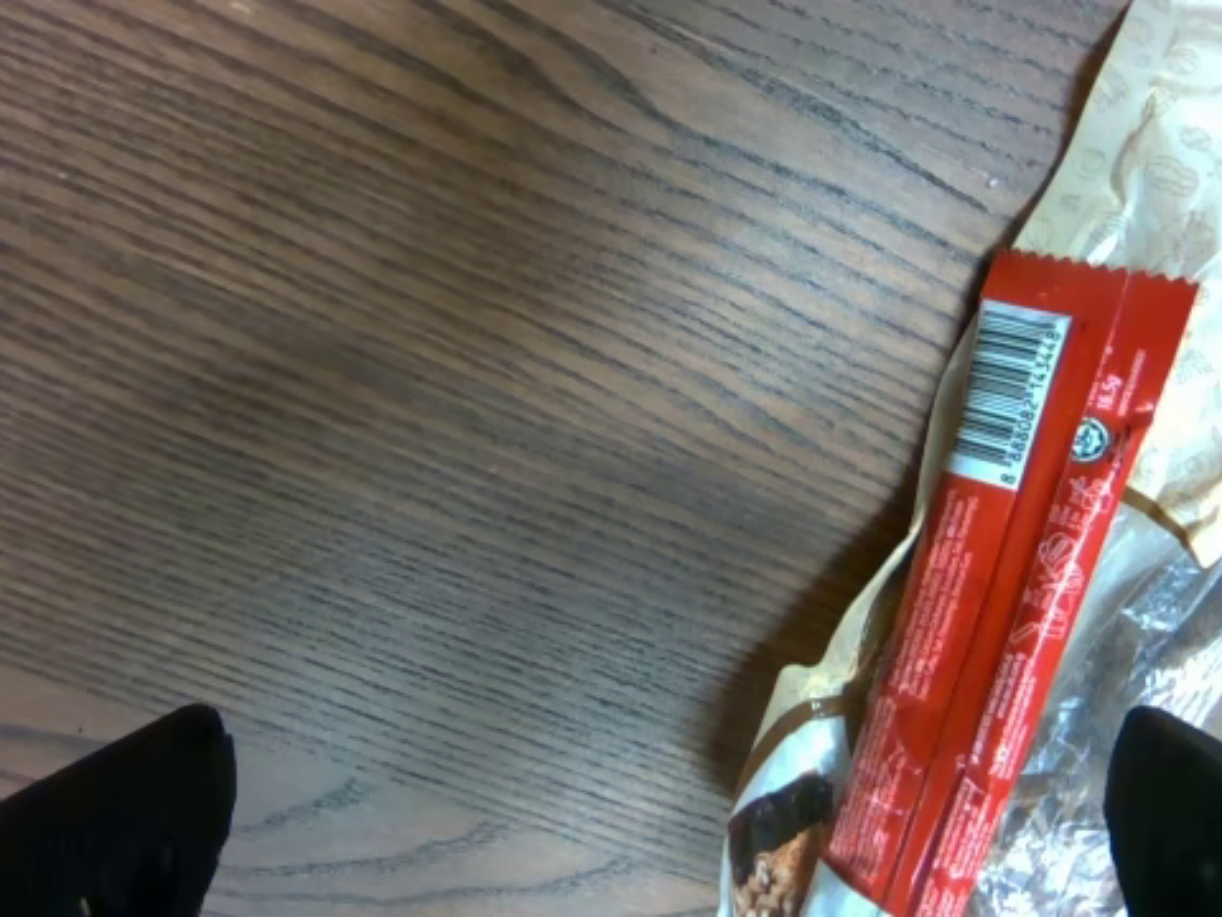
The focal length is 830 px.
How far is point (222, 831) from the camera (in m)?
0.092
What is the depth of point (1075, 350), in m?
0.144
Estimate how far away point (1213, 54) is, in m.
0.141
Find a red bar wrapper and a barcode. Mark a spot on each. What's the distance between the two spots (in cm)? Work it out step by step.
Red bar wrapper: pixel (1078, 332), depth ≈ 14.5 cm
Barcode: pixel (1022, 332), depth ≈ 14.9 cm
Offset across the image ≈ 0.8 cm
Depth offset = 14.9 − 14.5 = 0.4 cm
Total distance = √(offset across the image² + depth offset²) = √(0.8² + 0.4²) = 0.9 cm
